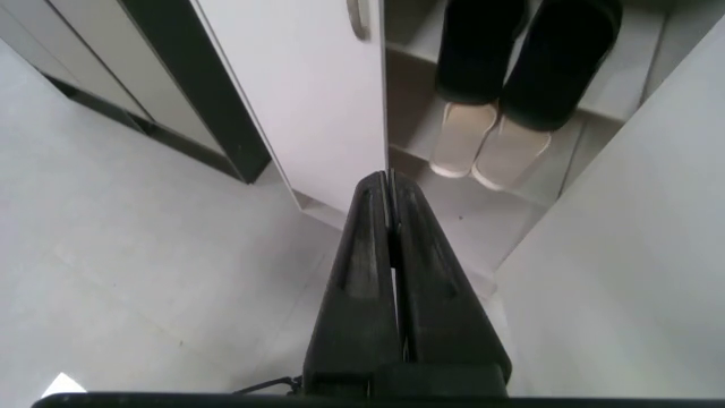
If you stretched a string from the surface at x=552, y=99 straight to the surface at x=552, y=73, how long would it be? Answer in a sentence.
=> The direct distance between the surface at x=552, y=99 and the surface at x=552, y=73 works out to 0.025 metres.
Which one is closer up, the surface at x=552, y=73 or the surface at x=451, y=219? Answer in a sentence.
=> Looking at the surface at x=552, y=73 and the surface at x=451, y=219, what sits nearer the lens is the surface at x=552, y=73.
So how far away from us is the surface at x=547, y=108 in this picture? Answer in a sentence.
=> The estimated depth of the surface at x=547, y=108 from the camera is 0.344 metres.
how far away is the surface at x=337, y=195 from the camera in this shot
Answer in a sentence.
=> The distance from the camera to the surface at x=337, y=195 is 0.813 metres.
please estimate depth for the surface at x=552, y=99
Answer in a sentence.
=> In camera coordinates, the surface at x=552, y=99 has a depth of 0.344 metres.
